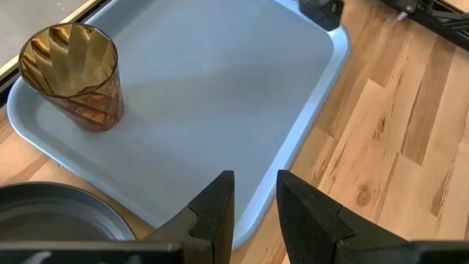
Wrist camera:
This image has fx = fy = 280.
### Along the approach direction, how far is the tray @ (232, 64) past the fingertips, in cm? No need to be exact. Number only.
36

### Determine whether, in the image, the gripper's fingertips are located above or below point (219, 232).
above

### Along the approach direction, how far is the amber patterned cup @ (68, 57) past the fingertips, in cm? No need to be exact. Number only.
22

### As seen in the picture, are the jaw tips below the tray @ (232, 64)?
yes

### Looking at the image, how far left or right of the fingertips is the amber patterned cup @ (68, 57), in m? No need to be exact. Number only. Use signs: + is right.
-0.19

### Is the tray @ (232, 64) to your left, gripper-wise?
yes

